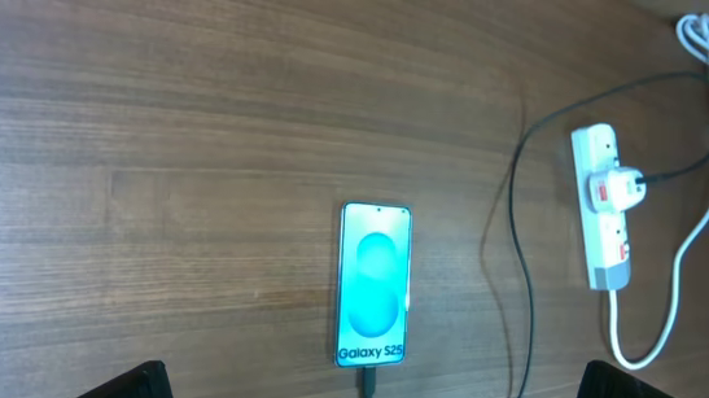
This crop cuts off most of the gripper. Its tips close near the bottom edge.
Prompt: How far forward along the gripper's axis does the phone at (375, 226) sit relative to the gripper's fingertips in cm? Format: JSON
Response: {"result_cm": 27.6}

